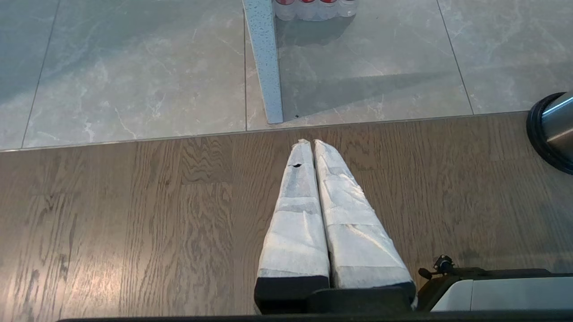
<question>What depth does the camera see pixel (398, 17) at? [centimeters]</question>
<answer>Approximately 90 centimetres</answer>
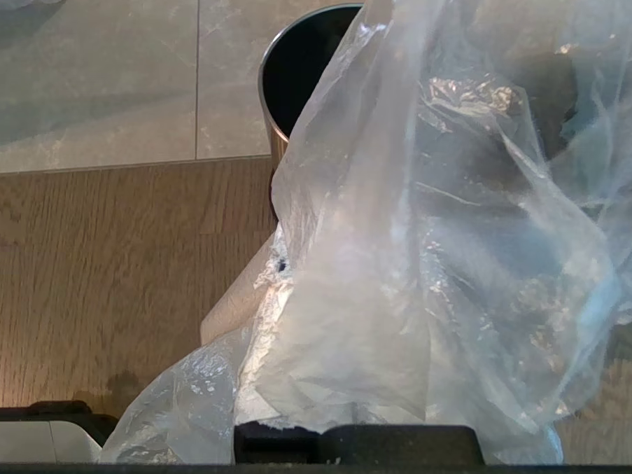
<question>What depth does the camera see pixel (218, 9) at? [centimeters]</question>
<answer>Approximately 87 centimetres</answer>
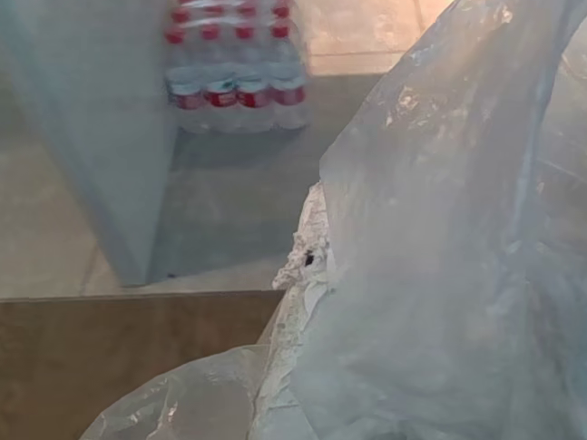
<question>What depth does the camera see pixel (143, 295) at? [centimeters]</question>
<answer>Approximately 93 centimetres</answer>
